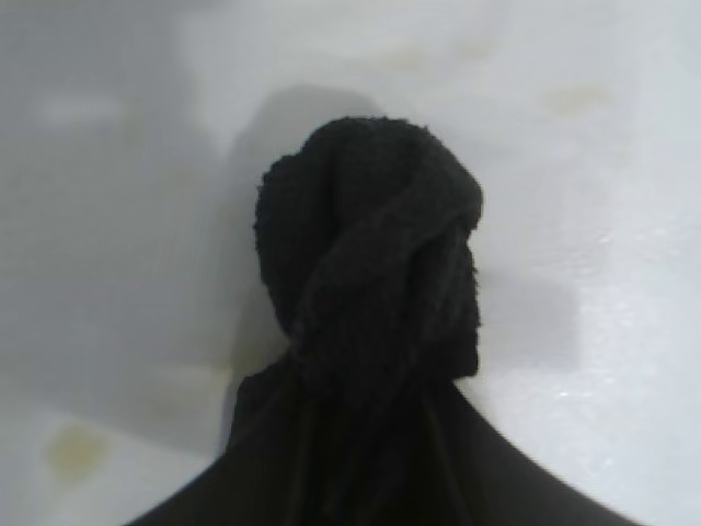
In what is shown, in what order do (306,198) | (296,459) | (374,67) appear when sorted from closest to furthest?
(296,459)
(306,198)
(374,67)

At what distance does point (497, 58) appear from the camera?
12.6 centimetres

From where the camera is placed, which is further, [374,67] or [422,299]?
[374,67]

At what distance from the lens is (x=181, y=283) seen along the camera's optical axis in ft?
0.448

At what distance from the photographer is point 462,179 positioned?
3.88 inches

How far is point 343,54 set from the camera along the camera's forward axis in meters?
0.127

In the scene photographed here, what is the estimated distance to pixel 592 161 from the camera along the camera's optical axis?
0.422ft

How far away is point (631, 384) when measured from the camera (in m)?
0.135

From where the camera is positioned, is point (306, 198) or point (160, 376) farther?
point (160, 376)

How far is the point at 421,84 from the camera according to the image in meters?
0.128

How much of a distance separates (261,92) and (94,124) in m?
0.040

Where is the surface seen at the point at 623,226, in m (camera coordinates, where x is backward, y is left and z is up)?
(-0.130, -0.062, 0.006)

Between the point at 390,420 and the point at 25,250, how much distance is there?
0.099m

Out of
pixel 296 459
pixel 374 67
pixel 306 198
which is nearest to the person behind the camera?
pixel 296 459

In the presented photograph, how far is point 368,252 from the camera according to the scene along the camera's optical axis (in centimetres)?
9.2

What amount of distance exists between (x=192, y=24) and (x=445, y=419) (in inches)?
3.96

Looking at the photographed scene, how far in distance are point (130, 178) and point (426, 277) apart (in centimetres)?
7.9

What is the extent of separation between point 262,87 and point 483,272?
0.067m

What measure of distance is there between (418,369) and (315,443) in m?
0.021

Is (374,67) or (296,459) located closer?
(296,459)

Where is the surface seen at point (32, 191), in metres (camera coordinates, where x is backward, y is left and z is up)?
(-0.134, 0.076, 0.014)

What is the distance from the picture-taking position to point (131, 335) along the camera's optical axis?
0.457ft

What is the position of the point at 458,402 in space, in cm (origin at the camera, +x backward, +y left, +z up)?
(-9.4, -1.7, -2.5)
